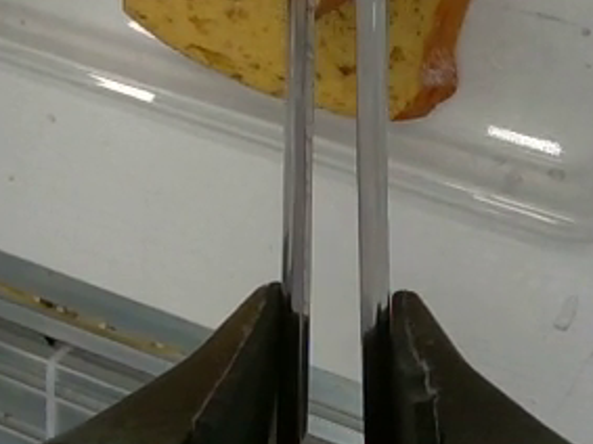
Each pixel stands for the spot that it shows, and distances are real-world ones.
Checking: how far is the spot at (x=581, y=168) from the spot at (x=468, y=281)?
about 2.3 in

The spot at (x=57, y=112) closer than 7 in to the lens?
no

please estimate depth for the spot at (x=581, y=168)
about 10.6 in

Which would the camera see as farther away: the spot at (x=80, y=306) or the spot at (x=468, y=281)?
the spot at (x=80, y=306)

